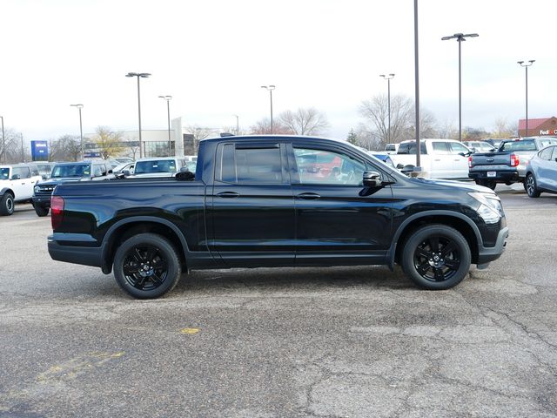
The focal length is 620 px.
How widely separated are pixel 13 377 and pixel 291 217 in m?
3.31

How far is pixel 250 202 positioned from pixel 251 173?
355mm

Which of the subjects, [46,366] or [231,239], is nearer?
[46,366]

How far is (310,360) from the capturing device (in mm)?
4797

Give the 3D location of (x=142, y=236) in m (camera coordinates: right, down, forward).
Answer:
(-1.53, 0.31, 6.93)

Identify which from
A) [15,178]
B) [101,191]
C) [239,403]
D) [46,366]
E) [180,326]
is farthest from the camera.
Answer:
[15,178]

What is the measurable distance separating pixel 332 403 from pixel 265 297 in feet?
9.87

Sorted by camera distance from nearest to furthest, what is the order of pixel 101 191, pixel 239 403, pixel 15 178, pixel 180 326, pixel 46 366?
pixel 239 403 < pixel 46 366 < pixel 180 326 < pixel 101 191 < pixel 15 178

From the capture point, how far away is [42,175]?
26281 millimetres

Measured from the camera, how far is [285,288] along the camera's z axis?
7.36 metres

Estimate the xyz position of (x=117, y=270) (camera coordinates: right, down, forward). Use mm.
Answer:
(-1815, 690, 6938)

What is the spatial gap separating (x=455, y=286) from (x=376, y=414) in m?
3.63

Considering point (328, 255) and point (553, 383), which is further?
point (328, 255)

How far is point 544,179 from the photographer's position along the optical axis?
17.7 meters

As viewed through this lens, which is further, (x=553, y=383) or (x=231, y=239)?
(x=231, y=239)

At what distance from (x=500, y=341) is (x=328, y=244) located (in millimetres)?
2286

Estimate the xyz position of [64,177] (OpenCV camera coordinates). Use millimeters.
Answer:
(-7419, -1103, 21422)

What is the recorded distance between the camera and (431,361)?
186 inches

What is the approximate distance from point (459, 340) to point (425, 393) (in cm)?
124

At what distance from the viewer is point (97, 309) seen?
668 cm

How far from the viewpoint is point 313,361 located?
188 inches

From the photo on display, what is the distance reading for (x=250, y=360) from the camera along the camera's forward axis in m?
4.84

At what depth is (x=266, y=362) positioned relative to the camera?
4781 millimetres
